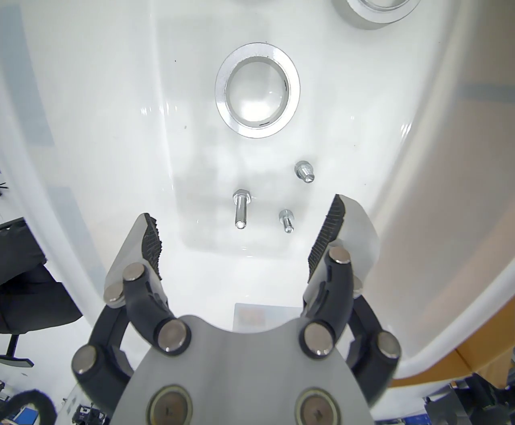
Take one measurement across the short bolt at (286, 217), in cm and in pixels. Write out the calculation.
Physical span ≈ 2.1 cm
Edges: (285, 209), (289, 233)
Span in pixels = √((289 − 285)² + (233 − 209)²) = 24 px
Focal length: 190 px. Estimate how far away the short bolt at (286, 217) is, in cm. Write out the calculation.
Depth = focal length × physical span ÷ span in pixels = 190 × 2.1 ÷ 24 = 16.6 cm
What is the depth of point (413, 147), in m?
0.131
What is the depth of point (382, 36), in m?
0.101
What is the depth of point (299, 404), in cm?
4.3
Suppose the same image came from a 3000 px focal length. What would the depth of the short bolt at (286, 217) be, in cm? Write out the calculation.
Depth = focal length × physical span ÷ span in pixels = 3000 × 2.1 ÷ 24 = 262.5 cm
